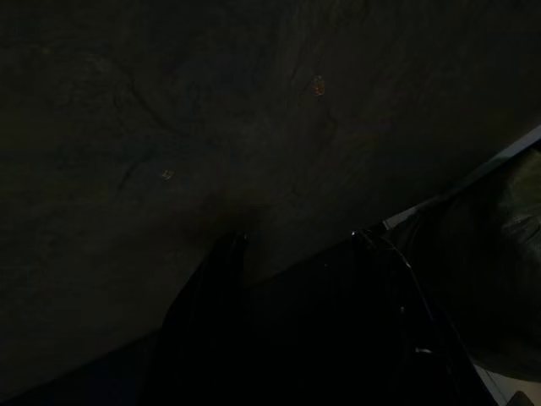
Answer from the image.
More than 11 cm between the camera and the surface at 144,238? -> yes
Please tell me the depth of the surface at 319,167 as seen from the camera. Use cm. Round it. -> 32
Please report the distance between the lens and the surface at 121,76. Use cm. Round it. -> 14
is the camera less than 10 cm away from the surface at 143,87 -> no
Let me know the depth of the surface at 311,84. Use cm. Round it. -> 20
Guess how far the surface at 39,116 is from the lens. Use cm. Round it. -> 13
